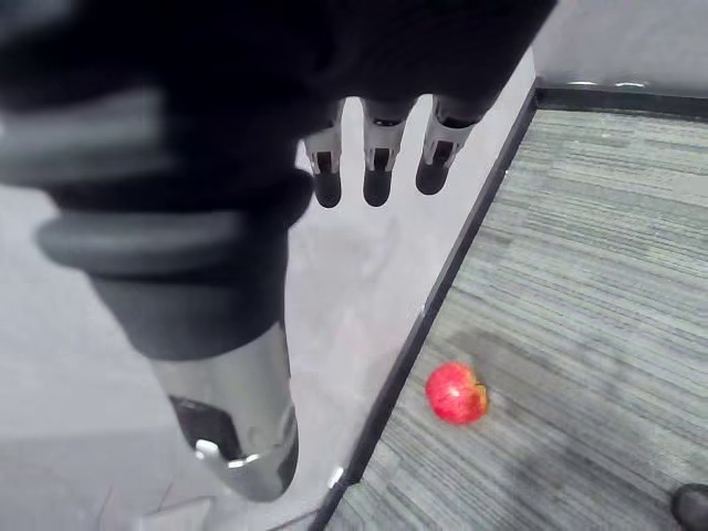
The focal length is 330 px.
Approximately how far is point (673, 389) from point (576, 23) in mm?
513

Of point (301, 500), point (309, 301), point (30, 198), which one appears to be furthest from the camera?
point (301, 500)

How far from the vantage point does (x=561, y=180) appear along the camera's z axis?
64.1cm

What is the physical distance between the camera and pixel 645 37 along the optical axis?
15.58 inches

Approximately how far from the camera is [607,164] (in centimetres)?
59.4

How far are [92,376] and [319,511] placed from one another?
0.536 metres

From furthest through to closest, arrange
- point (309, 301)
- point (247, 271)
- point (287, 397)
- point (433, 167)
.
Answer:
1. point (309, 301)
2. point (433, 167)
3. point (287, 397)
4. point (247, 271)

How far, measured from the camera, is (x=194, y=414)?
73mm

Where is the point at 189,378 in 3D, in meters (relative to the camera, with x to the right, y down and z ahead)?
(-0.031, 0.020, 0.067)

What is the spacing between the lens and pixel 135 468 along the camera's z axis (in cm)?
33.6

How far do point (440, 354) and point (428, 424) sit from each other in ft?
0.434

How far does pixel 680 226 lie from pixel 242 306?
2.346 feet

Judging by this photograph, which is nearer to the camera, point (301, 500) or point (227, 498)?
point (227, 498)

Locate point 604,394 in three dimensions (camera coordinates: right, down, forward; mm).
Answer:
(393, 178, 501)

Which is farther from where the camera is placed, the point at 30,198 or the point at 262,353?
the point at 30,198

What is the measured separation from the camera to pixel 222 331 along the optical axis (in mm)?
63

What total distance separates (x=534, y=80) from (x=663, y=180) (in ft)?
0.881

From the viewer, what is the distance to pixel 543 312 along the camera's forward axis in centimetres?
58.4

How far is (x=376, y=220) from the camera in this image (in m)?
0.497

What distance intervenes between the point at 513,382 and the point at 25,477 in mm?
632

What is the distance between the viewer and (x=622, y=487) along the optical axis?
455 mm

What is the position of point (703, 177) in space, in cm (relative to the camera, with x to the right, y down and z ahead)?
(56.1, -15.5, 50.8)
